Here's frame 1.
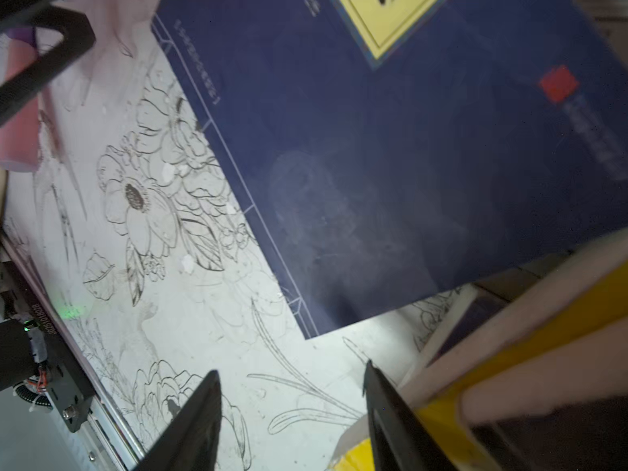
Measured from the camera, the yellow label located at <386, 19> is 94 mm away.
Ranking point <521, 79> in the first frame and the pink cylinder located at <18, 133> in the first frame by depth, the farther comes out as the pink cylinder located at <18, 133> in the first frame.
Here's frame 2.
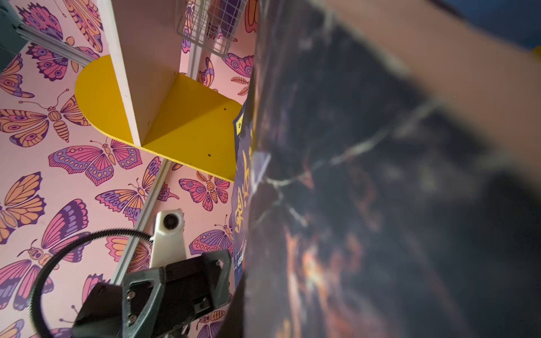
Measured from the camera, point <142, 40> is 219 mm away.
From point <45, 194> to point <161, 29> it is 688 mm.
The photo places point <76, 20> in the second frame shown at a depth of 577 mm.
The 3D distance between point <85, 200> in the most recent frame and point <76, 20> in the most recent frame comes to 521 mm.
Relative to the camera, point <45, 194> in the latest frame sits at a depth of 593 mm.
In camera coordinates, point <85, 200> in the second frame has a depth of 629 mm.
